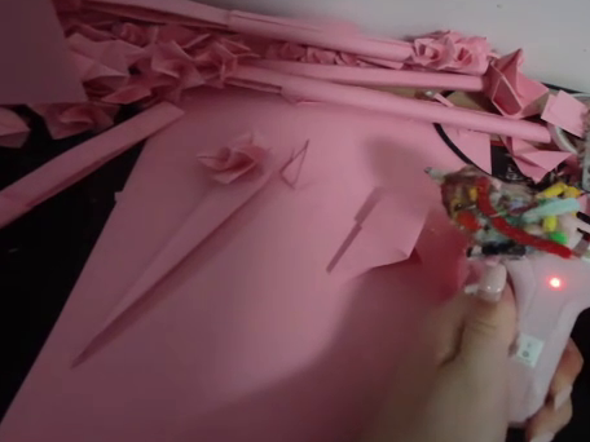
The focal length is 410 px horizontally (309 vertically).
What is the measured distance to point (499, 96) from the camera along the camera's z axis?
0.27 meters

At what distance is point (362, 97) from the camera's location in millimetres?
273

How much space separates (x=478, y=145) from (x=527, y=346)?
18.0cm

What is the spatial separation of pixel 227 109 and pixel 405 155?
0.401ft

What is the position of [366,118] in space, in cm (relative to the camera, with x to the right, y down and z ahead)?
(4.5, -9.2, 27.6)

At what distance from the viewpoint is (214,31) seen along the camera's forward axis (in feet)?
0.81

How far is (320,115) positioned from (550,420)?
0.24 metres

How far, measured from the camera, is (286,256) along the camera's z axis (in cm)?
25.7

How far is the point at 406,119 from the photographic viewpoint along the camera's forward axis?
27.6 centimetres

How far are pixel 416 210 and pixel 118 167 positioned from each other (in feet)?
0.56

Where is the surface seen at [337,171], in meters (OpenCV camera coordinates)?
(0.025, -0.040, 0.269)

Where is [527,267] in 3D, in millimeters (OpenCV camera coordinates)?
(95, 29, 165)

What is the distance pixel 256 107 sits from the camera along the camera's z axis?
27.6cm

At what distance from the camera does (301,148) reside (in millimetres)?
271

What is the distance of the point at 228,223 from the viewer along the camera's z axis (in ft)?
0.85

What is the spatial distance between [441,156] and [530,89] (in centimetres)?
9.7

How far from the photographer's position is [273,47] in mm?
278
